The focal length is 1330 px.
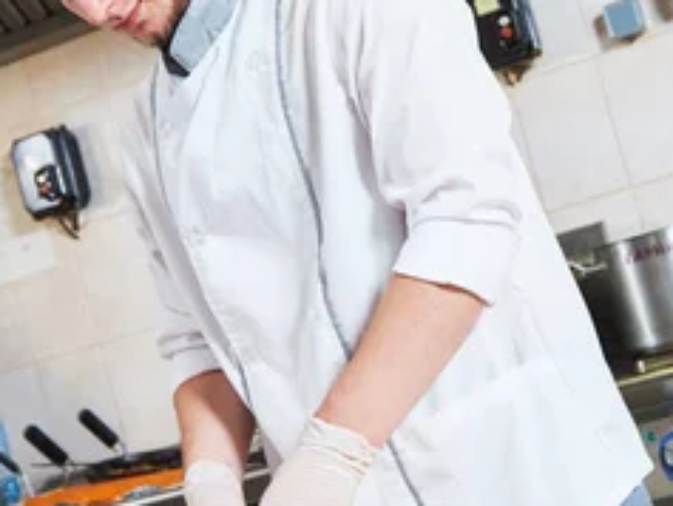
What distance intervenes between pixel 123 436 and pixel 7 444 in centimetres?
34

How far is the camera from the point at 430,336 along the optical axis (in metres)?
1.32

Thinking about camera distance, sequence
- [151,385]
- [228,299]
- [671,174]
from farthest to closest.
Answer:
[151,385] > [671,174] > [228,299]

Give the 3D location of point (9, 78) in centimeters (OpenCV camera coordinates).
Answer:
(-80, -43, 332)

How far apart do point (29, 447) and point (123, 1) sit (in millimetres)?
2091

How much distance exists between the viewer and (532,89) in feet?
9.02

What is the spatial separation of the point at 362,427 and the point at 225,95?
0.43 m

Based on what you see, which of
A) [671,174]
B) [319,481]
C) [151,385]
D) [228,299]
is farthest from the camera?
[151,385]

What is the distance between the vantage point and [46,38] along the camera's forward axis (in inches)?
125

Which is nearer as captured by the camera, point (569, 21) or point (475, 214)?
point (475, 214)

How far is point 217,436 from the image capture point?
5.45 feet

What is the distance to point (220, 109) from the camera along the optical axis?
1509mm

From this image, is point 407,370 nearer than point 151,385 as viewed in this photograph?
Yes

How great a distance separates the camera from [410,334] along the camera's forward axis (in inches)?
51.7

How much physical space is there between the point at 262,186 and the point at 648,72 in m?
1.38

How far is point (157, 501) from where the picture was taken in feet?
8.04

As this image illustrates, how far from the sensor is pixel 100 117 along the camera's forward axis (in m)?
3.22

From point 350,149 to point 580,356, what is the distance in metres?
0.36

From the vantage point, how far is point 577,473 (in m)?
1.44

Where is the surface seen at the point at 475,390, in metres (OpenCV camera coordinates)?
(0.15, 0.15, 1.46)

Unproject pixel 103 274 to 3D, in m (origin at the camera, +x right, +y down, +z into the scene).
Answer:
(-0.56, 0.05, 3.25)

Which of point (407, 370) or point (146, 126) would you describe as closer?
point (407, 370)

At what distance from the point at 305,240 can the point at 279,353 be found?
0.14 metres
